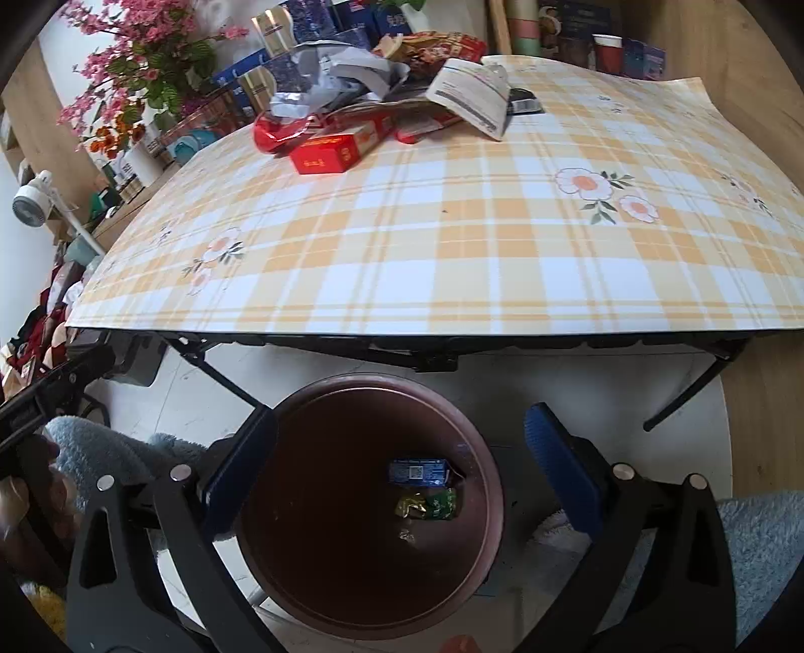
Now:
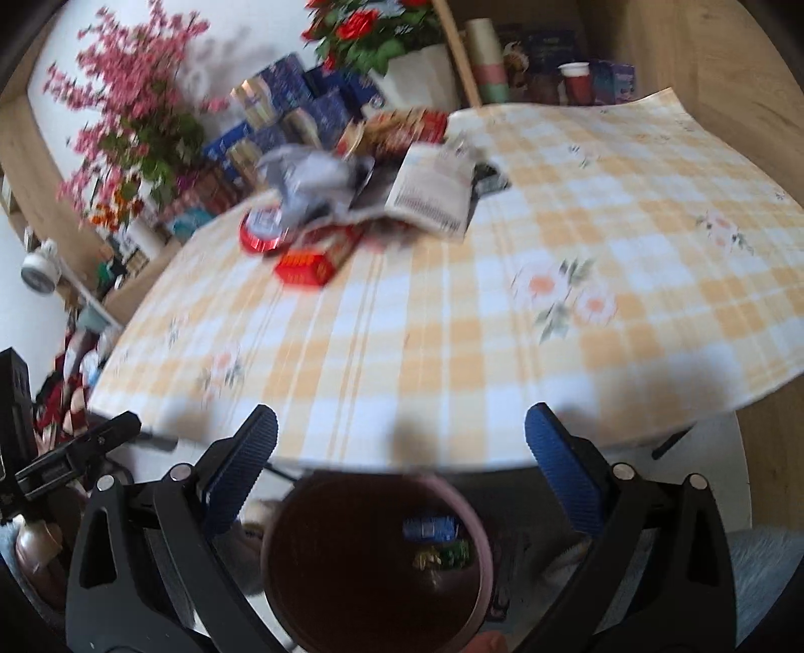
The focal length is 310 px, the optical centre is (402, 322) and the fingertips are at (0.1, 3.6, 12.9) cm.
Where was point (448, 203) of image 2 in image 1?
[487, 106]
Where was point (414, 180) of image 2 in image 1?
[455, 80]
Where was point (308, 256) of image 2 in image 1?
[334, 137]
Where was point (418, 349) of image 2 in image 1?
[457, 219]
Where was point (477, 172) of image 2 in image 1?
[513, 93]
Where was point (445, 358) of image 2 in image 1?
[489, 228]
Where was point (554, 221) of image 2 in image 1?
[590, 142]
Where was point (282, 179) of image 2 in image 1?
[317, 63]
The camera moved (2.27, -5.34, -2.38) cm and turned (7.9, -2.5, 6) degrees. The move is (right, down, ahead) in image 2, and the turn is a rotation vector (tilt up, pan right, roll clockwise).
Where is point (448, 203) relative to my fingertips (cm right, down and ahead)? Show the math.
Match in image 1: (487, 106)
Lens distortion: too large to triangulate
Depth by eye ≈ 24.8 cm
Right of the camera ≈ 3.9 cm
Down from the camera ≈ -10.1 cm
From the fingertips = (right, down, depth) − fingertips = (3.9, -10.1, 24.8) − (0.1, 3.6, 12.9) = (3.8, -13.7, 11.9) cm
Is that point where the fingertips would close? no
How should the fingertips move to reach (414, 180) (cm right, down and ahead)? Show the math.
Match in image 1: (455, 80)
Lens distortion: too large to triangulate
Depth by eye ≈ 24.7 cm
Right of the camera ≈ 1.1 cm
Down from the camera ≈ -12.2 cm
From the fingertips = (right, down, depth) − fingertips = (1.1, -12.2, 24.7) − (0.1, 3.6, 12.9) = (1.0, -15.8, 11.8) cm
Is that point where the fingertips would close? no
